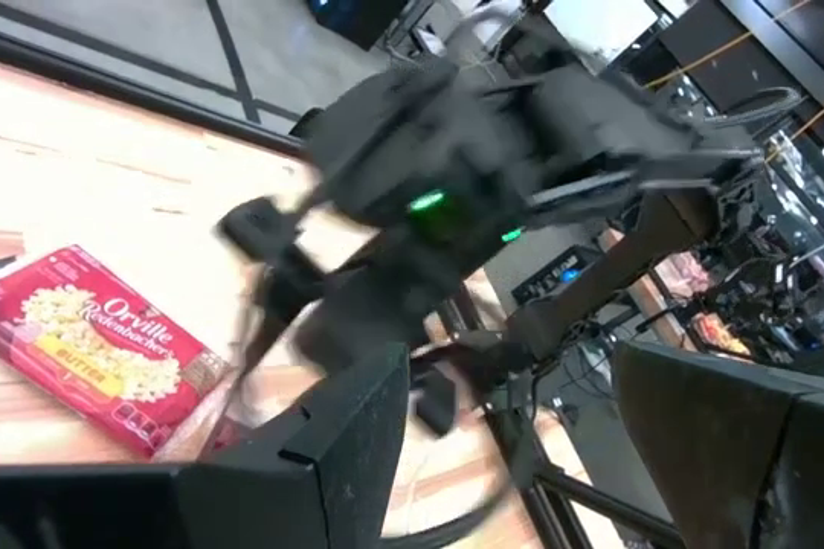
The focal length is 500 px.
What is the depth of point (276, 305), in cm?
28.0
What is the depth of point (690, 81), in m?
3.56
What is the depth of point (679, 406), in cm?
7.9
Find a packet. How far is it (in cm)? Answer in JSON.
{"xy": [64, 321], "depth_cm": 36.5}
